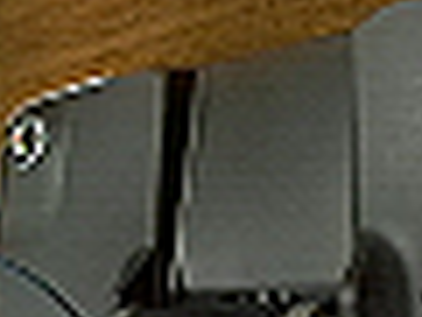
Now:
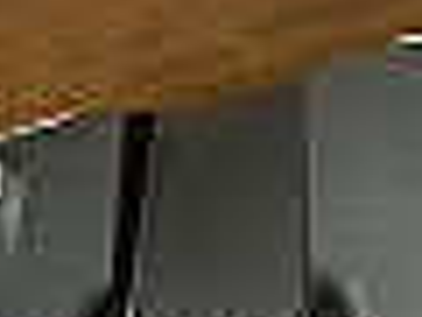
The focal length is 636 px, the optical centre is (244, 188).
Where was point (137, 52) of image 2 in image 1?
[174, 10]
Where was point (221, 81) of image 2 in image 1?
[262, 36]
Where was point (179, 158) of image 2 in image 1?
[222, 114]
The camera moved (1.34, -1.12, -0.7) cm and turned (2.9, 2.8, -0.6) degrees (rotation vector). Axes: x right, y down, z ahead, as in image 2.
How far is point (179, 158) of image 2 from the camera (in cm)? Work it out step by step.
Match in image 1: (222, 114)
Lens distortion: small
Corrected for the turn = (222, 114) rotated by (-2.9, -2.8, 0.6) degrees = (192, 146)
Disparity in x = 192 - 179 = 13 px
Pixels from centre = 192 - 244 = -52 px
Depth = (focal length × move right - pixels from centre × move ahead) / disparity = (636 × 1.34 - (-52) × (-0.7)) / 13 = (852.24 - 36.4) / 13 = 815.84 / 13 = 62.8 cm
